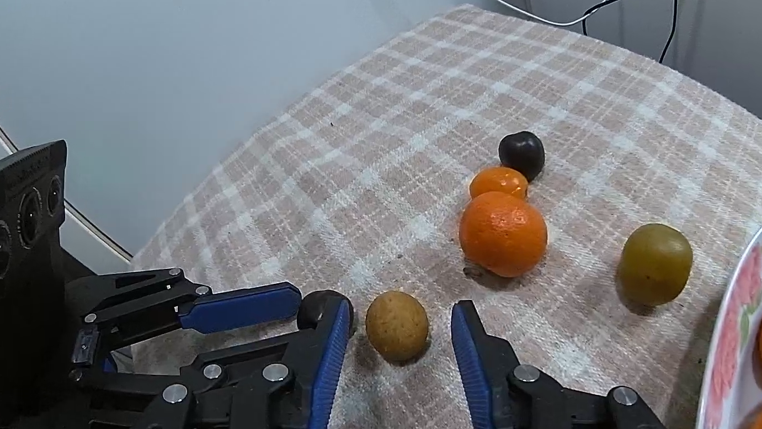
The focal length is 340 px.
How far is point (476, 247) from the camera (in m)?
0.134
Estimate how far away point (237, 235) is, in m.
0.211
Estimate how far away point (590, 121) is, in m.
0.178
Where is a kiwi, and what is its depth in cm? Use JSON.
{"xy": [397, 326], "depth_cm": 12.4}
